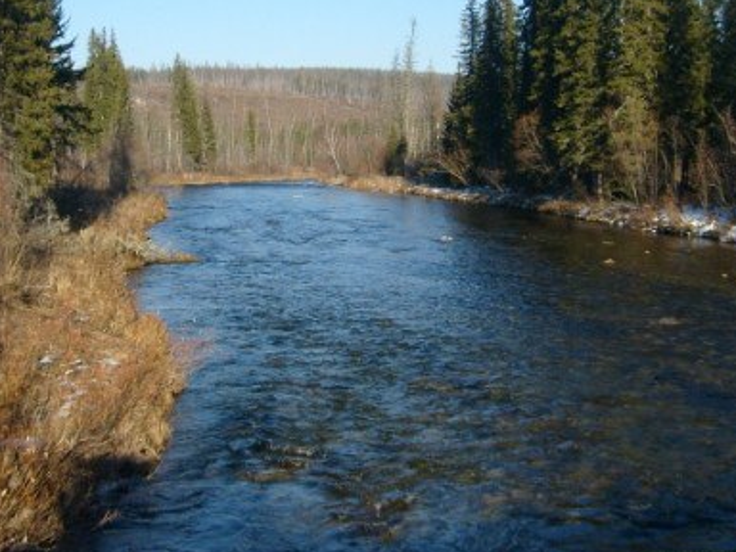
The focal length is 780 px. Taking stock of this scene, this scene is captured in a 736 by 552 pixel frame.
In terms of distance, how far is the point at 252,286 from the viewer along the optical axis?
20.7 metres

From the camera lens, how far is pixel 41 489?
276 inches

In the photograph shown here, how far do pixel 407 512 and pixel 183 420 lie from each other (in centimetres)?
384

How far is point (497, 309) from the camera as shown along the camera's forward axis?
1807 cm

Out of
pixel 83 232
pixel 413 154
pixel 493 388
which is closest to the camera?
pixel 493 388

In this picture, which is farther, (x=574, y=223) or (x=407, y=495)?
(x=574, y=223)

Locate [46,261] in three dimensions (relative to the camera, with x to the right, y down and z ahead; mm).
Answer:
(-6783, -310, 16491)

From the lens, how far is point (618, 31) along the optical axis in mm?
37517

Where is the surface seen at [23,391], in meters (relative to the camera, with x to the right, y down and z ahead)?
(-4.00, 1.34, 9.17)

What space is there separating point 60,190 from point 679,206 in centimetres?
2652

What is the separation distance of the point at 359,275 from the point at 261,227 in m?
14.6

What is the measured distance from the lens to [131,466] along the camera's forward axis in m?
8.73

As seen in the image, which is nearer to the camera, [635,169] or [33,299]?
[33,299]

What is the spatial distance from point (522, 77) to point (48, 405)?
46.6m

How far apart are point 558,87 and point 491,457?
37.7 meters

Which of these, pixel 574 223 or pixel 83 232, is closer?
pixel 83 232

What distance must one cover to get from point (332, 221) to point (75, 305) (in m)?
25.7

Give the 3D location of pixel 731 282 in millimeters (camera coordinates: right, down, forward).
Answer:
(9687, 163, 21089)

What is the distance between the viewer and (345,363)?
44.7 feet

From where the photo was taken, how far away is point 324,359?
13812 millimetres

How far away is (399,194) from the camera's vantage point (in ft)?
201

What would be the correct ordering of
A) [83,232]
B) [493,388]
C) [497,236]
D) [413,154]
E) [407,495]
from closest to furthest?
[407,495]
[493,388]
[83,232]
[497,236]
[413,154]

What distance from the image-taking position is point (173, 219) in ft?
135
